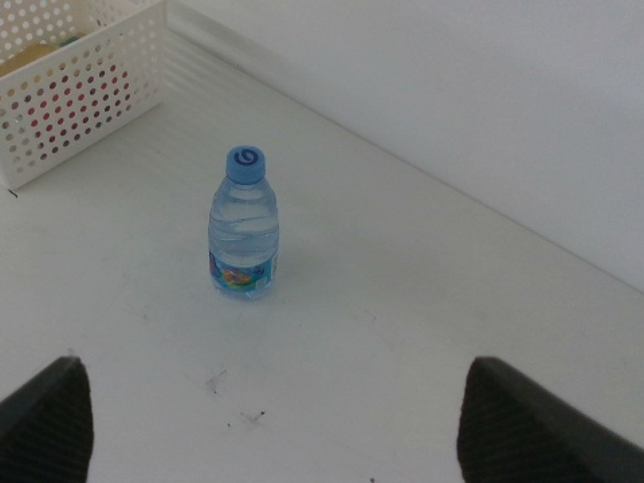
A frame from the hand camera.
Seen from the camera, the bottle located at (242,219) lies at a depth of 50 cm.
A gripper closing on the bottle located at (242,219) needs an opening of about 6 cm.
